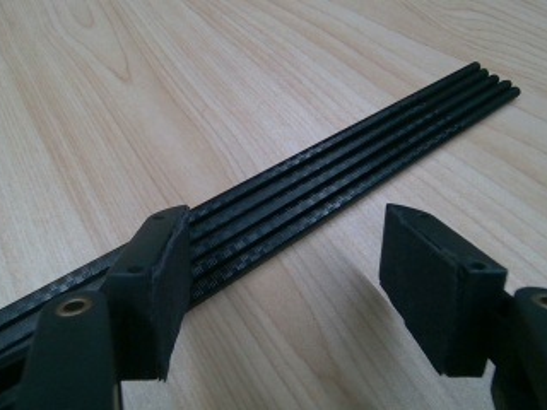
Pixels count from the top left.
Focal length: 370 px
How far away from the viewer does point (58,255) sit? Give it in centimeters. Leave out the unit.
11.5
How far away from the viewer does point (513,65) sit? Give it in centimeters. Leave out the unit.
16.4
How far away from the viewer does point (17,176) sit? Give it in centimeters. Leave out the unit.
13.1
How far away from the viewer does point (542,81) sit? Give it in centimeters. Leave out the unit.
15.9
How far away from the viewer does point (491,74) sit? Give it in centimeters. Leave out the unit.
16.2
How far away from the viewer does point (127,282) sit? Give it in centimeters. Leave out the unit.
6.4
